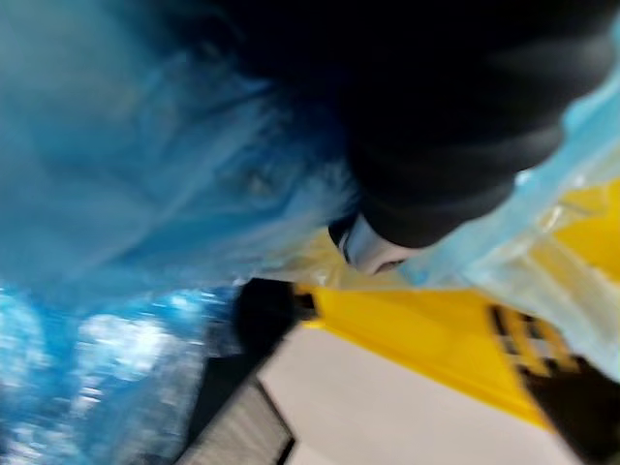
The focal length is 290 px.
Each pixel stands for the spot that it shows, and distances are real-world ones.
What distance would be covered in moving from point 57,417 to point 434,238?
8.90 inches

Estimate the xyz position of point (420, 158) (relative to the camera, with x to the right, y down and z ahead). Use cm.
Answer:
(1.9, -1.5, 5.4)

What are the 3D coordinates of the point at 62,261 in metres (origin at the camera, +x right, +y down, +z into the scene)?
(-0.084, 0.007, 0.095)

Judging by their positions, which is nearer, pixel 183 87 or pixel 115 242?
pixel 183 87

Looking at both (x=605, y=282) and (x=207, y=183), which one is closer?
(x=207, y=183)

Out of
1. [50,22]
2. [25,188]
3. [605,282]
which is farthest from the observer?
[605,282]

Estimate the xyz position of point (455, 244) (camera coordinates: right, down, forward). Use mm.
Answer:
(56, 2, 119)

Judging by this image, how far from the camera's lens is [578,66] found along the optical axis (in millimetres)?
40

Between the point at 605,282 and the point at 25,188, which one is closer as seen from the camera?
the point at 25,188

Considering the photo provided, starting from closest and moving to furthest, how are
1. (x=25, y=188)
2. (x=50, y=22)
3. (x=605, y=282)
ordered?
(x=50, y=22) < (x=25, y=188) < (x=605, y=282)

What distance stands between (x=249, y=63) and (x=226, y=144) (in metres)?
0.019

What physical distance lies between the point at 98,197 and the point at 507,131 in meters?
0.110

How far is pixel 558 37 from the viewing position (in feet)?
0.123

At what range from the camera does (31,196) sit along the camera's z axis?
0.266 feet

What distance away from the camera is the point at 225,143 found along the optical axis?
7.4 centimetres

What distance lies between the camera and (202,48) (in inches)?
2.45

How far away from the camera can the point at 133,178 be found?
0.303ft

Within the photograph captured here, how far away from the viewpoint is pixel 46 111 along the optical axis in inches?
2.63

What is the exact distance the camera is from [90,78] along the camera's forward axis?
5.9 cm

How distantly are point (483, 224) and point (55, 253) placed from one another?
15.3cm

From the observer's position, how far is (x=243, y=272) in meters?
0.120

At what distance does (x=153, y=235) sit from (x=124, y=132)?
0.105 ft
